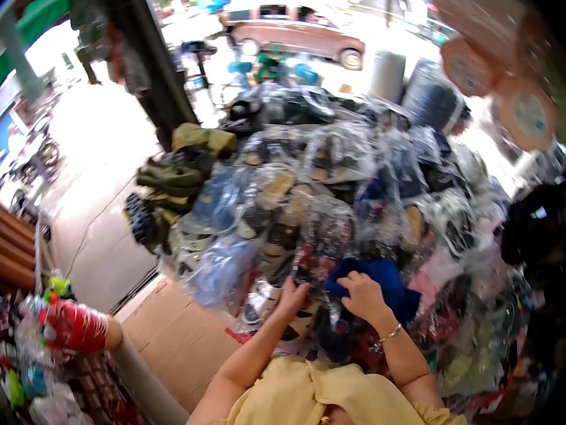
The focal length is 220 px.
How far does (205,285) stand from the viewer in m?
0.56

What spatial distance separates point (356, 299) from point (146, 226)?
0.64 meters

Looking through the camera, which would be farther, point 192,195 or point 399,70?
point 399,70

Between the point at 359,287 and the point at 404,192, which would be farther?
the point at 404,192

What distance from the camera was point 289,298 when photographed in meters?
0.47

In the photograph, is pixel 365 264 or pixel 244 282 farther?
pixel 244 282

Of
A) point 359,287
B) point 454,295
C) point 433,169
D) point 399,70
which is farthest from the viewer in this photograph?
point 399,70

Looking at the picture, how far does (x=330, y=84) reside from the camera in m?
1.85

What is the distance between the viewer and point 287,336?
1.589 feet

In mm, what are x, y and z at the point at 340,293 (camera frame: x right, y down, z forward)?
(134, 184, 466)

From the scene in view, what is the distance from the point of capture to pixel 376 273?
0.49m

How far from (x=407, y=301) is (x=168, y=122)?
117.1 centimetres

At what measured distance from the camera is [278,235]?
2.036ft

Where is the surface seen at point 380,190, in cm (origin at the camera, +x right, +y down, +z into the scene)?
(28.4, -6.5, 58.3)

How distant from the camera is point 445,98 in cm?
85.5

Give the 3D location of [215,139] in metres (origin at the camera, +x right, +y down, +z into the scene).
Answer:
(-0.258, -0.285, 0.781)

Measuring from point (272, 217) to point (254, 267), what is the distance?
0.15 meters

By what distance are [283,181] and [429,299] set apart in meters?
0.54

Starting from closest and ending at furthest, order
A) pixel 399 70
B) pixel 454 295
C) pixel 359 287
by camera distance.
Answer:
pixel 359 287, pixel 454 295, pixel 399 70

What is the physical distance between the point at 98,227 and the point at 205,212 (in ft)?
6.23

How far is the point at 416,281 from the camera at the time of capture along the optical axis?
486 millimetres

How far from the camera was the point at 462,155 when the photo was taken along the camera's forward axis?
2.211 feet

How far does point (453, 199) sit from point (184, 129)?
1033 mm
